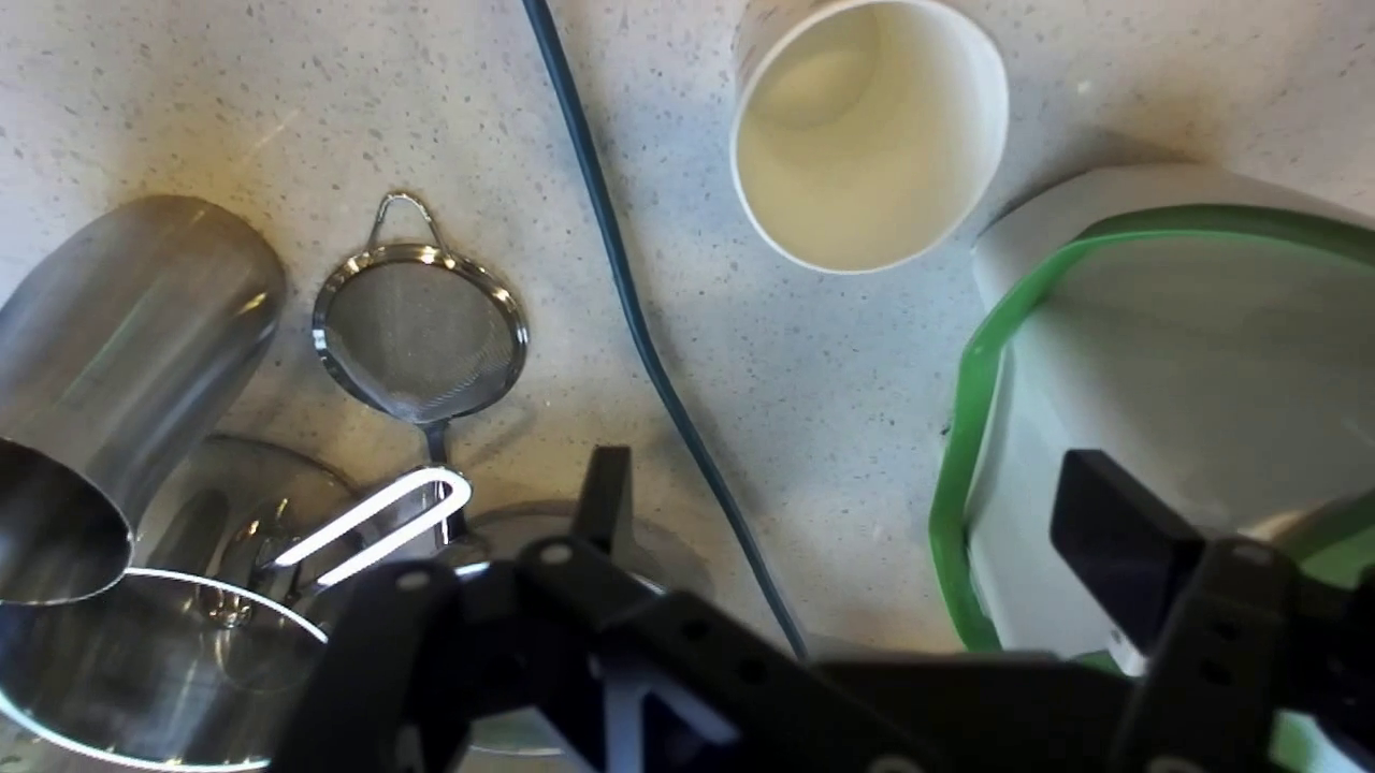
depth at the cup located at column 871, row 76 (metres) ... 0.328
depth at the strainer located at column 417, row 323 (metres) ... 0.377
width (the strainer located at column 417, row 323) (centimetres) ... 9.7
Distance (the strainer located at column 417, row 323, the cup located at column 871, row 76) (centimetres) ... 23.3
